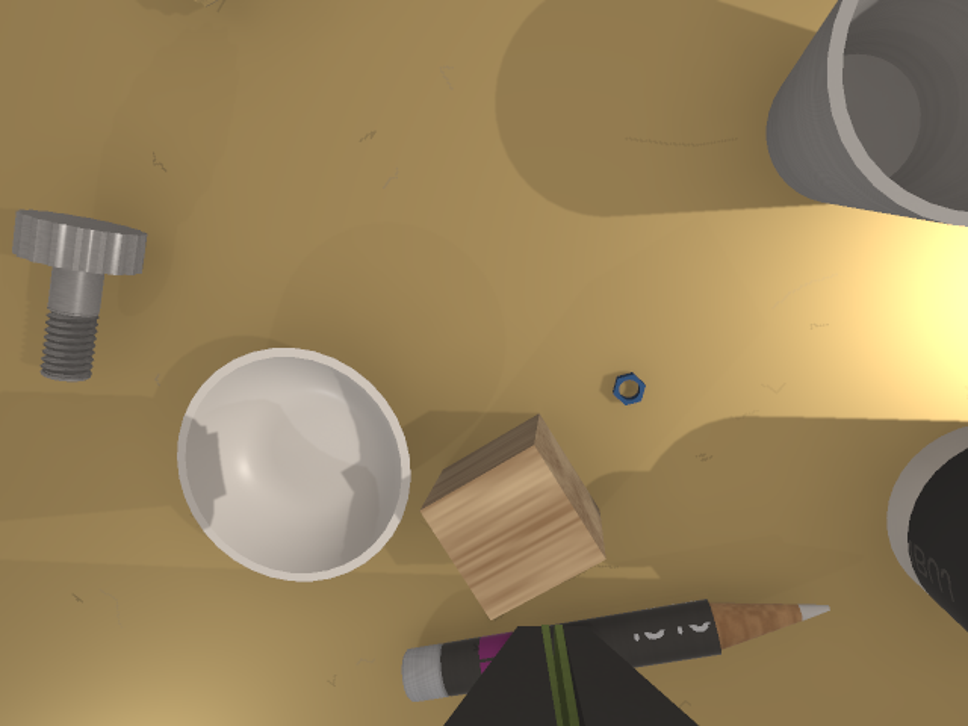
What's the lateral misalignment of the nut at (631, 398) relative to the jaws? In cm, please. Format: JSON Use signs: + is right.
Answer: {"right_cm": 3.9}
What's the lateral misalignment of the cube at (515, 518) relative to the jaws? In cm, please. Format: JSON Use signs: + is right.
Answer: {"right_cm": -0.2}
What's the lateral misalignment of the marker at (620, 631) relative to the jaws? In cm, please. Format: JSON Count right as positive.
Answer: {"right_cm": 3.5}
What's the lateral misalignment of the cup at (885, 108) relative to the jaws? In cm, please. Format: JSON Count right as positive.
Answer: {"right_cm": 11.2}
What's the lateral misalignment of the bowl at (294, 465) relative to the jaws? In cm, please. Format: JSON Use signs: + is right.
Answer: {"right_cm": -8.1}
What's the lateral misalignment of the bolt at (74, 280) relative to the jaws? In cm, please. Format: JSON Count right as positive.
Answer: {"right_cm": -14.7}
